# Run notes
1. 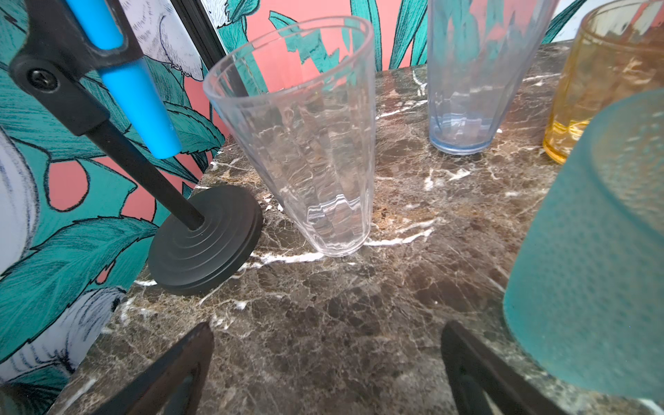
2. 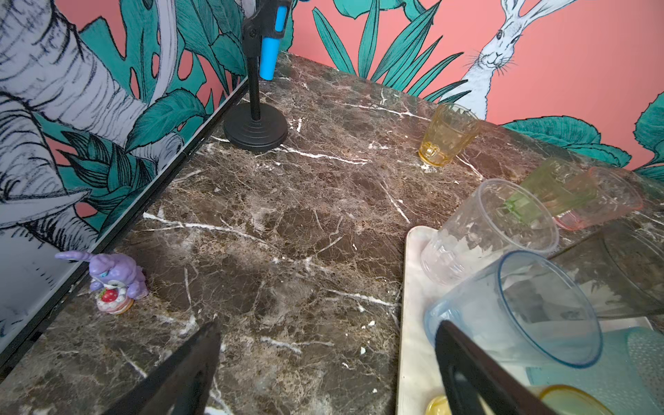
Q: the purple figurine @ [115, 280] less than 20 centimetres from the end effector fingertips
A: no
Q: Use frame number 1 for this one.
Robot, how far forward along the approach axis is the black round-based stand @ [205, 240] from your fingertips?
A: about 11.7 centimetres
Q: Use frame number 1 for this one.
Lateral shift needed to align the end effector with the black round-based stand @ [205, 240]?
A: 10.8 centimetres to the left
